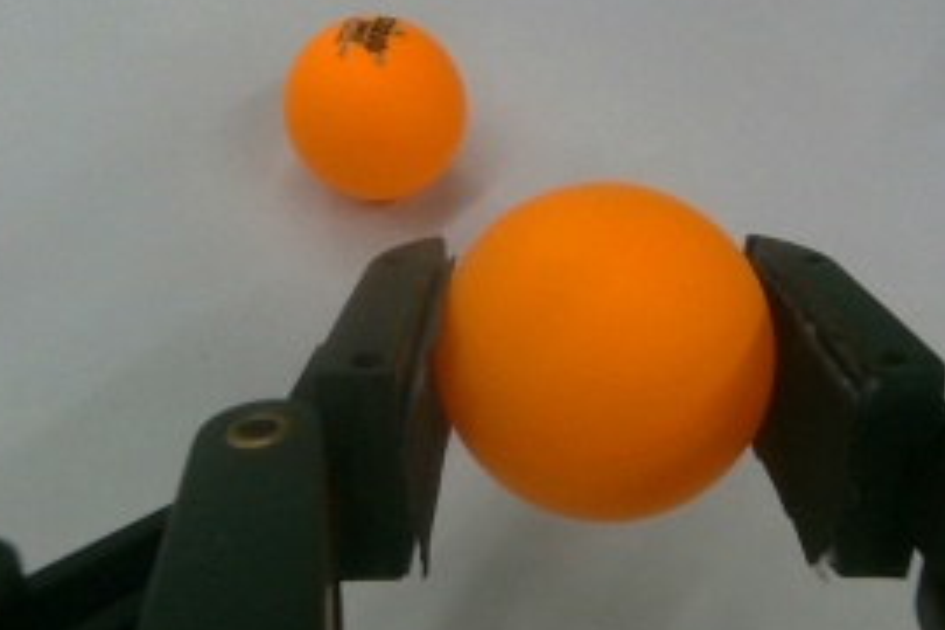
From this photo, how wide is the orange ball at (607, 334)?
It's about 3.3 cm across.

